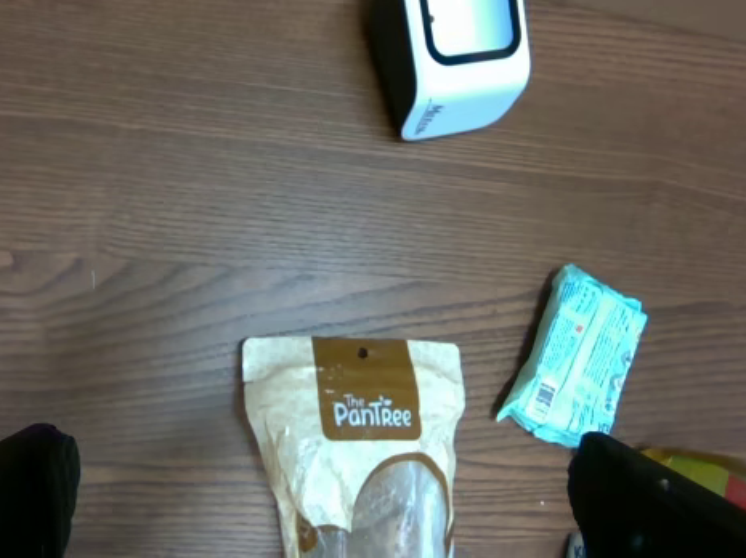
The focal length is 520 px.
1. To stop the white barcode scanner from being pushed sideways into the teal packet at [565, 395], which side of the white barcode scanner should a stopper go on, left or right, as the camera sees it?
Right
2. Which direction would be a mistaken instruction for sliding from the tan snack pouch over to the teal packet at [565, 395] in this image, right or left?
Left
